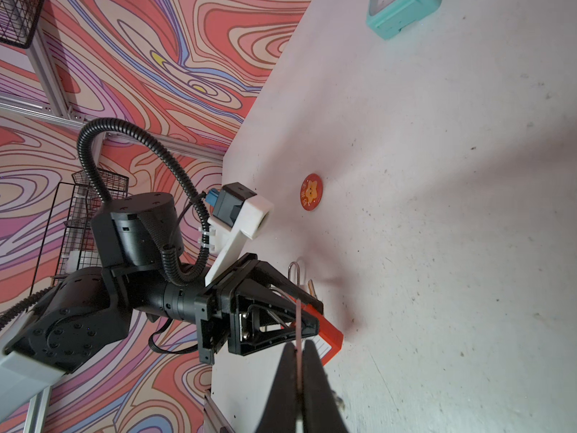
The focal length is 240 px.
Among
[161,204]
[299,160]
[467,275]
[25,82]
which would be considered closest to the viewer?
[467,275]

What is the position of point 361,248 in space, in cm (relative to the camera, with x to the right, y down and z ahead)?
(7.7, 3.2, 25.1)

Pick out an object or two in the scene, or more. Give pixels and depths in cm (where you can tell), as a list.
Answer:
- held padlock [329, 343]: 22.4 cm
- key [298, 322]

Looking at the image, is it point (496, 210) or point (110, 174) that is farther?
point (110, 174)

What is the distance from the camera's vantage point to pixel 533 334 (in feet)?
0.43

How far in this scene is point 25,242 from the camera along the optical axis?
2.065 ft

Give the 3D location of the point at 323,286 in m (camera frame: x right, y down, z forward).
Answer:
(0.044, 0.081, 0.299)

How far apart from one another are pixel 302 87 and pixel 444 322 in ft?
1.24

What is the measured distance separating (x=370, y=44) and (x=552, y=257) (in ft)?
0.85

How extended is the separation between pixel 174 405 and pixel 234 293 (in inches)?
27.41

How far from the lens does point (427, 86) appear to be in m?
0.21

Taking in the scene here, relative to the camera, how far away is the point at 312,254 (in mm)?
329

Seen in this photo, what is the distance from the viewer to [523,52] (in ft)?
0.49

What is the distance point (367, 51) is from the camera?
278 millimetres

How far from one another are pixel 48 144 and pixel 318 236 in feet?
2.75

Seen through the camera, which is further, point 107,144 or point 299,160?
point 107,144

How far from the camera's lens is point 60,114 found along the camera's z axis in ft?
2.29

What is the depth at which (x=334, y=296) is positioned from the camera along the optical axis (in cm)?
28.1
